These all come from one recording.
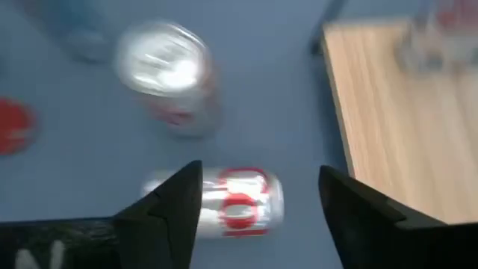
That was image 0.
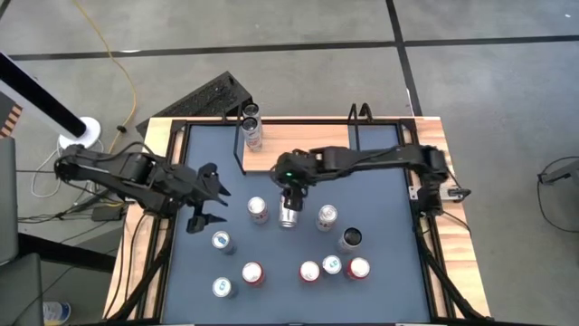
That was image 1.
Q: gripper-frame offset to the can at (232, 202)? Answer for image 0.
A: 1.9 cm to the left, then 6.5 cm down, then 7.1 cm forward
